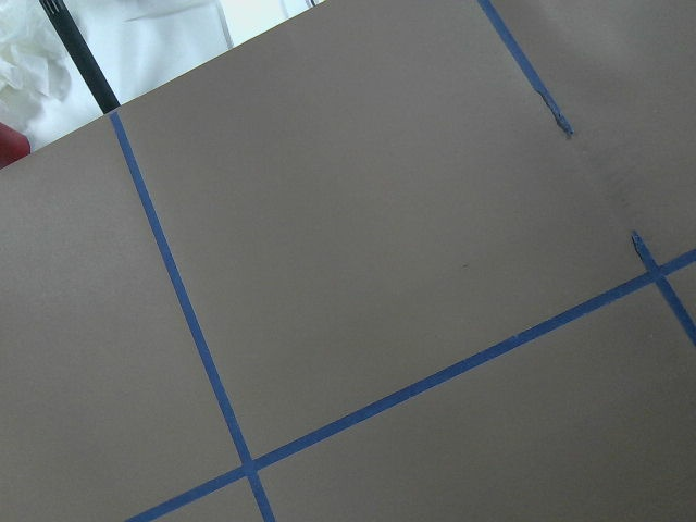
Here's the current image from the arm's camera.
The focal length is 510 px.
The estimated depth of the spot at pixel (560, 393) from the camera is 437mm.
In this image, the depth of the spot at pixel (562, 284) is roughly 453mm.
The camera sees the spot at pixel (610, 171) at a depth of 465mm.
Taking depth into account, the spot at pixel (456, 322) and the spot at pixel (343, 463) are 162mm apart.
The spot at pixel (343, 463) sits 452mm from the camera.
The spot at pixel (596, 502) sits 417mm from the camera.
